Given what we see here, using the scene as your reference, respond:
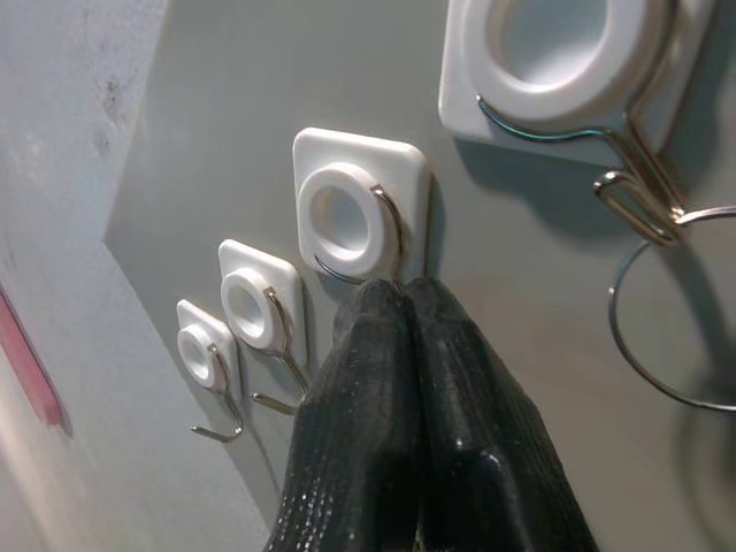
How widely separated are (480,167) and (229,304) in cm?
11.4

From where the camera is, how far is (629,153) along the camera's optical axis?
3.04 inches

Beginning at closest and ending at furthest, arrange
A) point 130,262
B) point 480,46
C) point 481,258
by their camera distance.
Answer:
1. point 480,46
2. point 481,258
3. point 130,262

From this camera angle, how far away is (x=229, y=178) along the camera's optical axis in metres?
0.170

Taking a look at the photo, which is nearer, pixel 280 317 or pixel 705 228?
pixel 705 228

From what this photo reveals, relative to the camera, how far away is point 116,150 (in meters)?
0.231

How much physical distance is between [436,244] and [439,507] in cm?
6.8

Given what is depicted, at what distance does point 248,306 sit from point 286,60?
0.089 meters

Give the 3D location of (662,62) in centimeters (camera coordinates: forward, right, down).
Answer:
(7.2, 4.6, -3.3)

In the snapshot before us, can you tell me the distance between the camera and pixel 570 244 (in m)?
0.092

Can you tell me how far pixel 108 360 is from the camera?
1.213 ft

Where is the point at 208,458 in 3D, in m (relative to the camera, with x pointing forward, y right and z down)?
(0.282, -0.094, 0.112)

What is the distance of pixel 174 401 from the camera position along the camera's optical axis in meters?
0.293

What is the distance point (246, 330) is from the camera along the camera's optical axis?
0.174 meters

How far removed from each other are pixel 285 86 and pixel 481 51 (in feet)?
0.223

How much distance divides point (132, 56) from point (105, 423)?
382 mm

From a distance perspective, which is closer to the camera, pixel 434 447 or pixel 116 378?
pixel 434 447

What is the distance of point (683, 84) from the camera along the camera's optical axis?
72 millimetres

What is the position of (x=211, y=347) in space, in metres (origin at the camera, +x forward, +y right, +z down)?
(0.204, -0.067, 0.032)

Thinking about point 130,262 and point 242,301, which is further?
point 130,262

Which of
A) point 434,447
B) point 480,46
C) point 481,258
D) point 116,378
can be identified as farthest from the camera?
point 116,378

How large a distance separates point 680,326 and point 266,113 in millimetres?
122

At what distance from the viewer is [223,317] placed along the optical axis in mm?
202
